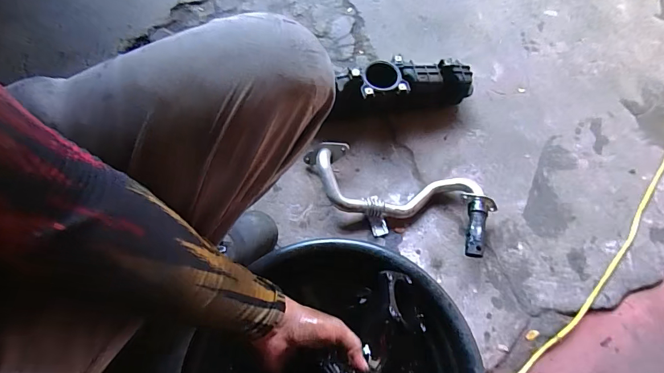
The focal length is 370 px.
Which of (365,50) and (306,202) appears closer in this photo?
(306,202)

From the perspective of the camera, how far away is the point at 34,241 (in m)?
0.25

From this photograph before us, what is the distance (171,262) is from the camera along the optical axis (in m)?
0.32

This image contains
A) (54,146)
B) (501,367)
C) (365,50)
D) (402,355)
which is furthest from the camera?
(365,50)

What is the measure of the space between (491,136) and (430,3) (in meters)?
0.38

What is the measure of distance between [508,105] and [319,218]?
0.50 meters

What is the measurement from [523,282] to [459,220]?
152 mm

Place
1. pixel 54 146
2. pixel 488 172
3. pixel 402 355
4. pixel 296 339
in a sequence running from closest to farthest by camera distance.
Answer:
1. pixel 54 146
2. pixel 296 339
3. pixel 402 355
4. pixel 488 172

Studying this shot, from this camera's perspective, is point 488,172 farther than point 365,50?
No

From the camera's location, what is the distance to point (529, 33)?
2.967ft

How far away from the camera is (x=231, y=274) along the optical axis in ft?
1.23

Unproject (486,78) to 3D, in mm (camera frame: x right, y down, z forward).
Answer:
(352, -247, 852)

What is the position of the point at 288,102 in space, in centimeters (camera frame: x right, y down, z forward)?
(-3.9, -7.5, 33.1)

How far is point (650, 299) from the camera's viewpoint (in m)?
0.68

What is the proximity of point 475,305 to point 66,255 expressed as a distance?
0.61 meters

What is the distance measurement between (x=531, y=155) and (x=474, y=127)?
126 millimetres

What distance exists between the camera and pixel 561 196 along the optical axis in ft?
2.44

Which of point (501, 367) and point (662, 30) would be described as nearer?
point (501, 367)

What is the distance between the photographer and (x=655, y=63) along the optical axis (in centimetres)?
87.9

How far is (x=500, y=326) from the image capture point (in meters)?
0.64

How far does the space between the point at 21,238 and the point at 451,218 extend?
63.8cm

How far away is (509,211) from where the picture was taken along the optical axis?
2.375 ft

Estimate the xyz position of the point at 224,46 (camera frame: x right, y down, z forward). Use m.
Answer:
(-0.094, -0.123, 0.328)
